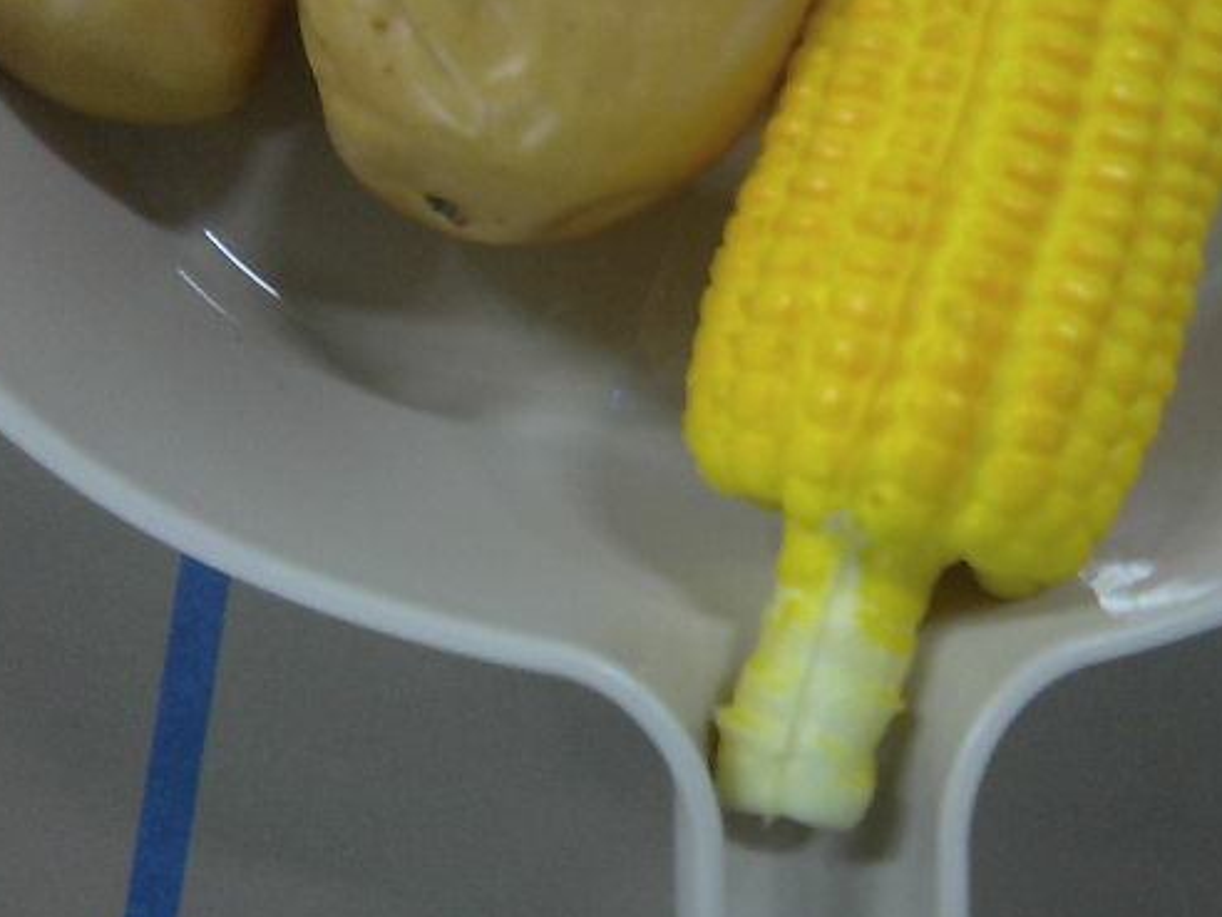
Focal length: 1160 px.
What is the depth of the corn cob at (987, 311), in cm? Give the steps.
Actual size ≈ 5.2 cm
Endpoints: (726, 238), (1175, 364)
Size in the image = √((1175 − 726)² + (364 − 238)²) = 466 px
Depth = focal length × actual size ÷ size in the image = 1160 × 5.2 ÷ 466 = 12.9 cm
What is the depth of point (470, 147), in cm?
13.1
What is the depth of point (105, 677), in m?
0.219
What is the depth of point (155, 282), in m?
0.154
